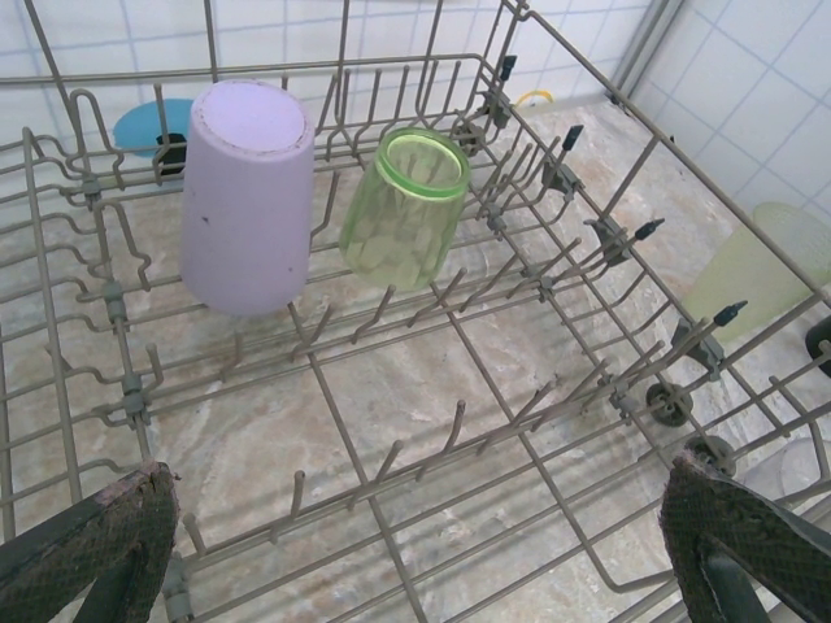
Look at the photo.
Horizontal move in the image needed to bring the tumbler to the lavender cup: left.
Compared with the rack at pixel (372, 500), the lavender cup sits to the left in the photo.
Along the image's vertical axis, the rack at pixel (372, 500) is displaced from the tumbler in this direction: down.
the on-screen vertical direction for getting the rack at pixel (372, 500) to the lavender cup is up
